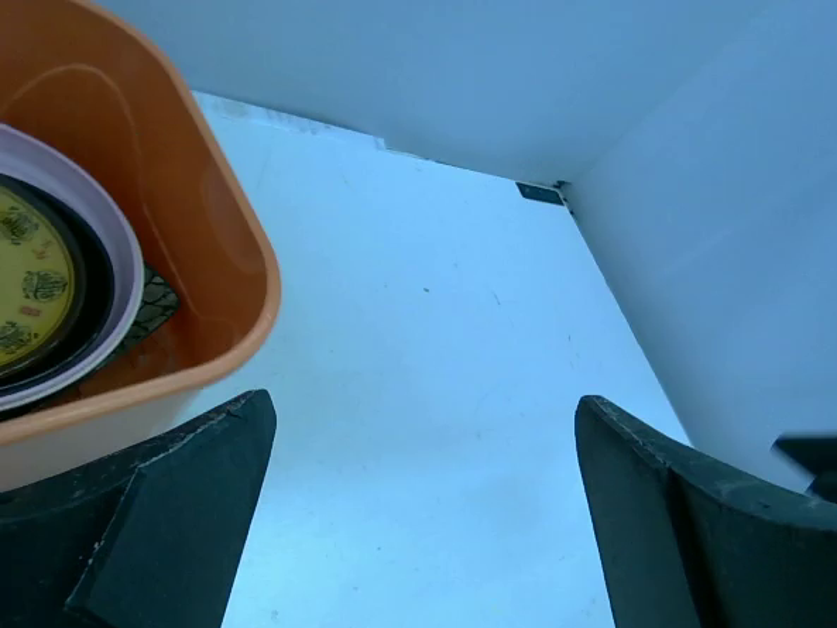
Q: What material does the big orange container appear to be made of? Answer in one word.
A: Plastic
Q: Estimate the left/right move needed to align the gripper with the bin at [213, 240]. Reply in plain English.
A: 14.5 centimetres left, more or less.
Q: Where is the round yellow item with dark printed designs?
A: Inside the orange container
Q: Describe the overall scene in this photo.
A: A pale, bluish-white surface with a few small dark specks meets plain walls at the back and right. At the left is part of an orange container with round items inside it. Two dark gripper fingers reach in from the bottom corners.
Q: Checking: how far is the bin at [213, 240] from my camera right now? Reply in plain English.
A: It's roughly 36.1 centimetres from the lens.
